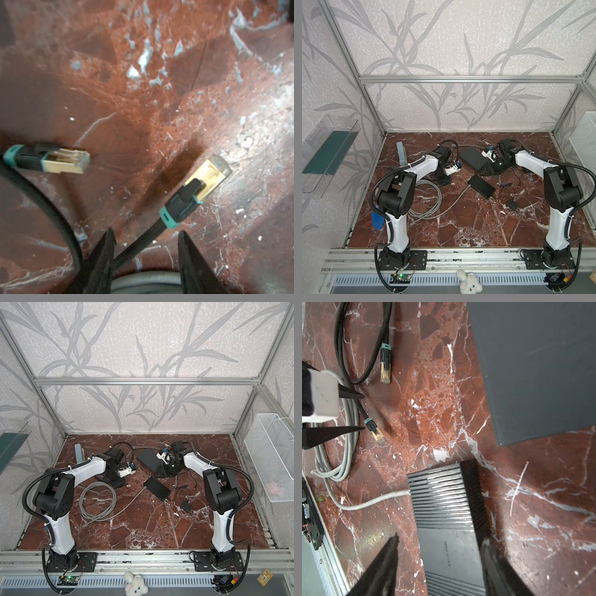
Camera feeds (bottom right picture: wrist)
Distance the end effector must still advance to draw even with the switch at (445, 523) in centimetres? 3.9 centimetres
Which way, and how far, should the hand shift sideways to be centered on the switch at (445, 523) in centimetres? Right 0.8 centimetres
